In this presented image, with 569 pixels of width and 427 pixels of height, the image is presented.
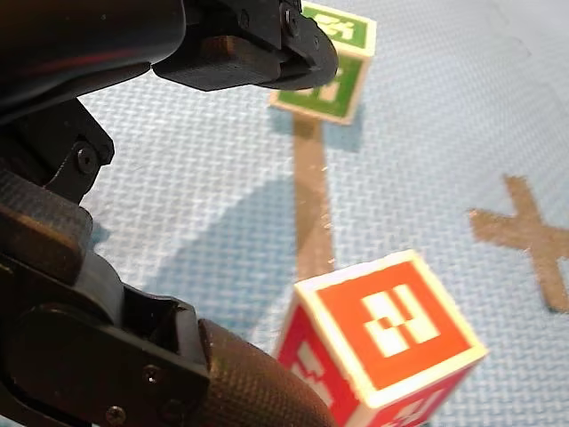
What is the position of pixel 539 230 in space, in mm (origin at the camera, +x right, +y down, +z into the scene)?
(108, -4, 201)

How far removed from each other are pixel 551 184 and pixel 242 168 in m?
0.134

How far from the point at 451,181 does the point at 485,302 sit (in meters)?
0.056

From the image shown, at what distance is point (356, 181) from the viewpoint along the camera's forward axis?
20.2cm

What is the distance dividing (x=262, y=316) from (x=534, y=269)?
3.93 inches

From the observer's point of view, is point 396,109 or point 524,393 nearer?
point 524,393

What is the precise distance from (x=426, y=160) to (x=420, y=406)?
0.117 m

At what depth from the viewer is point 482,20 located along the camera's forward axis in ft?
1.107

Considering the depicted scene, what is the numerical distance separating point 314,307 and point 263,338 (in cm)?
3.4

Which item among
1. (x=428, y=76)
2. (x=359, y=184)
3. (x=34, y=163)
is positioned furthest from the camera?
(x=428, y=76)

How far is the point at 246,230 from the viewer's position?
178mm

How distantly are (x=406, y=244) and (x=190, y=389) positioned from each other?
12.0cm

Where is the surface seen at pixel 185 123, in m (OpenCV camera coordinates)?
(-0.023, -0.042, 0.209)

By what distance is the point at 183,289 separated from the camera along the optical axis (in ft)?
0.526

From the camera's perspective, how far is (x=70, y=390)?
0.077m

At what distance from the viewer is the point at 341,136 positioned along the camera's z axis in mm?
218

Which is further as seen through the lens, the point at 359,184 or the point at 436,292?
the point at 359,184

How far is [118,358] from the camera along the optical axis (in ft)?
0.254

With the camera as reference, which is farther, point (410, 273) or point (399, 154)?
point (399, 154)

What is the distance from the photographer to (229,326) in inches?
6.09

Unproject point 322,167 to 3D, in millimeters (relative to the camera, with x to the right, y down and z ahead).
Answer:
(24, -25, 204)

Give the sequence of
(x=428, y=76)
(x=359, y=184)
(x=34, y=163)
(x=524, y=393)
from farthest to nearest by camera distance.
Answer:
1. (x=428, y=76)
2. (x=359, y=184)
3. (x=524, y=393)
4. (x=34, y=163)

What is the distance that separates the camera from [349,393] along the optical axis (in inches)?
4.51
